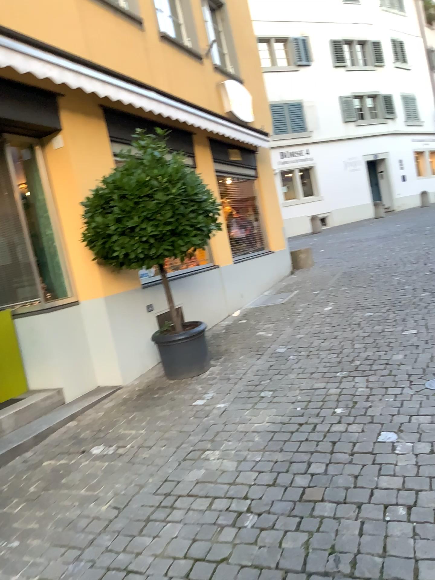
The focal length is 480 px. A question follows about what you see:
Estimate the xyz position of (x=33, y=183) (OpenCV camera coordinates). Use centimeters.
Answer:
(-173, -95, 461)

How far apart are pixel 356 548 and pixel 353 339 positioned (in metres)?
2.84

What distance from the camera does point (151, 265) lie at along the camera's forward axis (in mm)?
4422

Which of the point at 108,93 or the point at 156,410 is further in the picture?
the point at 108,93

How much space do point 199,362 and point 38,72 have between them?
2.91 m

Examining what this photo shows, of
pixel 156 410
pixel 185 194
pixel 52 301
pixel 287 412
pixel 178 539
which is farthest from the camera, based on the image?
pixel 52 301

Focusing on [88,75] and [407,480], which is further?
[88,75]

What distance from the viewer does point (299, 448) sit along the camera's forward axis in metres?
2.82

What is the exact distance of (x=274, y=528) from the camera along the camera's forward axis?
2.17 metres

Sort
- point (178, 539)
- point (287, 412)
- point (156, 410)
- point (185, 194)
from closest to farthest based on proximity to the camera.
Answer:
point (178, 539), point (287, 412), point (156, 410), point (185, 194)

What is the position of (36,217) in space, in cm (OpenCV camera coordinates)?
(-171, -63, 459)

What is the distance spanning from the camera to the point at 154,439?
3.39 meters

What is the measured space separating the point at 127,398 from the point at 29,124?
2.58m

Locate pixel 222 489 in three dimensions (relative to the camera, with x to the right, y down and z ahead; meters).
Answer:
(0.03, 1.09, 2.56)

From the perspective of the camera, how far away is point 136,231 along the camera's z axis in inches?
161

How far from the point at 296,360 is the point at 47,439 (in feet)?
7.23

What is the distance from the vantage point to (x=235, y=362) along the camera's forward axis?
15.7ft

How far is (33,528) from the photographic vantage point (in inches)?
101

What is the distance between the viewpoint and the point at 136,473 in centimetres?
294

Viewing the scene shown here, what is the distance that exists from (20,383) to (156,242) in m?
1.92

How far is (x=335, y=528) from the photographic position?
208 centimetres

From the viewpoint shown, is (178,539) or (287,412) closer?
(178,539)

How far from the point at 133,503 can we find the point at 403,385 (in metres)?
1.94
